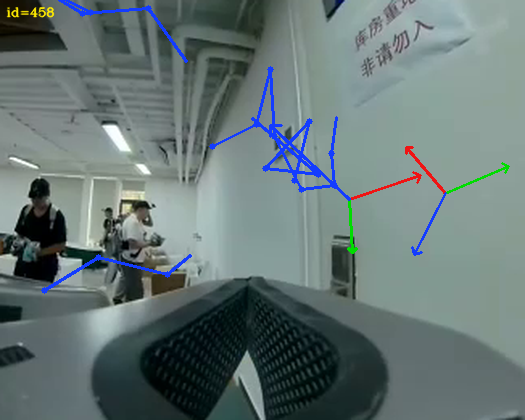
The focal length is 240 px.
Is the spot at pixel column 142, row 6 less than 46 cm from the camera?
no
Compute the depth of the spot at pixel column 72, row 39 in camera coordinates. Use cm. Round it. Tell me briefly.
Roughly 112 cm.
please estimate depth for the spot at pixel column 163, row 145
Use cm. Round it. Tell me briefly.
Somewhere near 343 cm.
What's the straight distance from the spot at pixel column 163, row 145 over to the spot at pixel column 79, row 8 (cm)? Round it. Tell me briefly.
Approximately 259 cm.
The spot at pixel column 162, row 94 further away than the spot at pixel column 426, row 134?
yes
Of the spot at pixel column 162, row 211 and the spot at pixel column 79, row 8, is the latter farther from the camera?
no
